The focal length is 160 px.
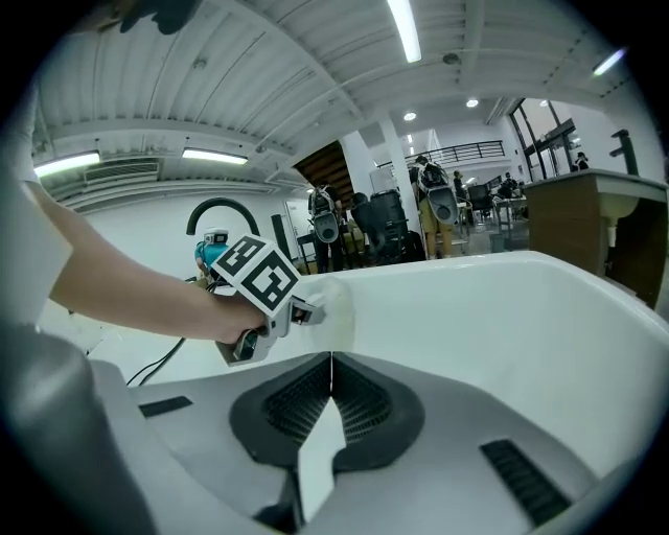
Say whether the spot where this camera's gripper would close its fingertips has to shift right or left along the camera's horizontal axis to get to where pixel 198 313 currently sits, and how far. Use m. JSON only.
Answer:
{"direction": "left", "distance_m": 0.141}

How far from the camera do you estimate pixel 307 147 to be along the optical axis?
103.20 inches

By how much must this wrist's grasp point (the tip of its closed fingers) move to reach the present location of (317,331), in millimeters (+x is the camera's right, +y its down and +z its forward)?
(-28, 70, 210)

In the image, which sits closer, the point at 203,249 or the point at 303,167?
the point at 203,249

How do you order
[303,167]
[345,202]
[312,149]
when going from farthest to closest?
1. [345,202]
2. [303,167]
3. [312,149]

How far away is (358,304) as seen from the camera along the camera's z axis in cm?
31.5

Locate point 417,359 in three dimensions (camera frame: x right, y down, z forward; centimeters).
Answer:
(16.0, 16.7, 25.9)

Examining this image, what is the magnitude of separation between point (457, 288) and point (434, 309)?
0.051 m

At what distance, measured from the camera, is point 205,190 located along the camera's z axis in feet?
8.283

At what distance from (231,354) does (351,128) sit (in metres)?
3.407

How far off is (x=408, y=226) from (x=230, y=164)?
3633mm

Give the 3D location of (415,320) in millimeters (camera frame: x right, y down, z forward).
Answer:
(145, 84, 256)

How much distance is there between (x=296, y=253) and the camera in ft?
16.234

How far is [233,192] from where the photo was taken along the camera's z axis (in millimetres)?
3177

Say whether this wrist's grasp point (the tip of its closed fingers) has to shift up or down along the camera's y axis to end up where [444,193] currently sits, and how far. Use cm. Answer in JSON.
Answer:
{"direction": "up", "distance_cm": 96.9}

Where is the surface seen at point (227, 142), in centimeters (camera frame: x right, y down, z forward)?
(-179.5, -219.6, 188.6)

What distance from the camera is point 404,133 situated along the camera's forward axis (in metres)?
5.414

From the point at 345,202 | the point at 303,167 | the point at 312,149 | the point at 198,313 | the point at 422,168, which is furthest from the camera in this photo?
the point at 345,202

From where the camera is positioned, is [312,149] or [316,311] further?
[312,149]

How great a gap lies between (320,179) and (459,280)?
4.362 metres

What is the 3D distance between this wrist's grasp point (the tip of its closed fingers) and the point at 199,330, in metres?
0.153

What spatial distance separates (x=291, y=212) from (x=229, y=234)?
221.1cm

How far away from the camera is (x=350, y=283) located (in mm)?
321

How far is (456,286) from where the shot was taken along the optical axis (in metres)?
0.215

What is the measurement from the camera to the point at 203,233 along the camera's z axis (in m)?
2.622

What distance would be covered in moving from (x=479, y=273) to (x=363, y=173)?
3.783 meters

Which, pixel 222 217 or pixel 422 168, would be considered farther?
pixel 222 217
